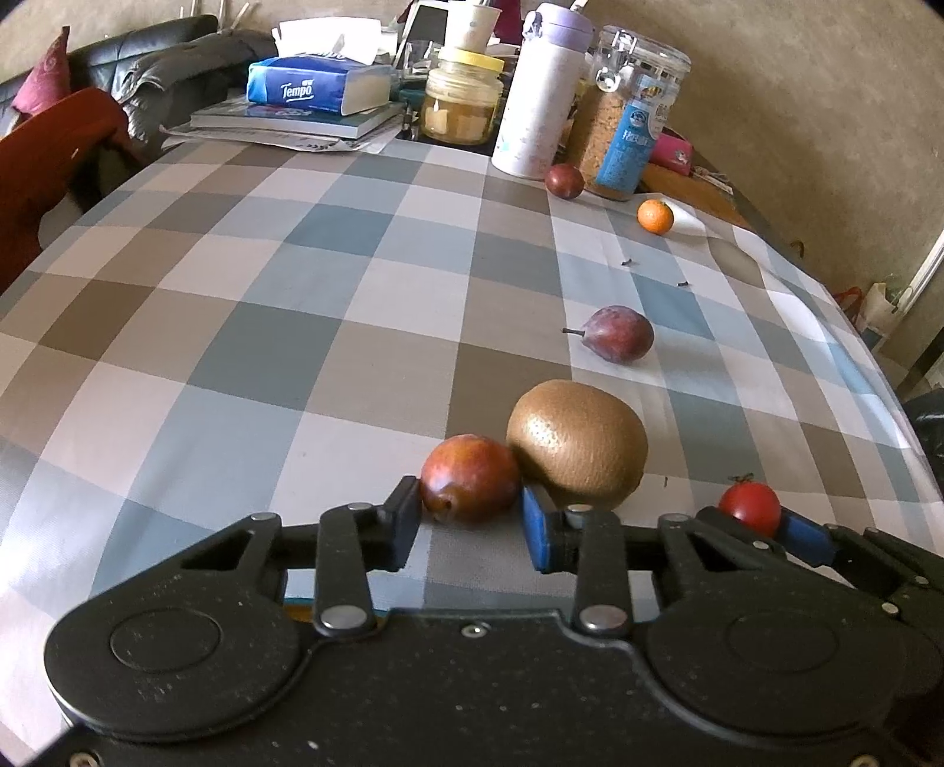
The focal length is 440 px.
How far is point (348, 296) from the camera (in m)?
0.247
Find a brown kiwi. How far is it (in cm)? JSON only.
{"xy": [577, 444], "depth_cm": 15.6}
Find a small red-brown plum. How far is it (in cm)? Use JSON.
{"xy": [471, 485], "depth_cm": 14.4}
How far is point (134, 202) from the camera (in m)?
0.278
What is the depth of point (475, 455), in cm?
14.9
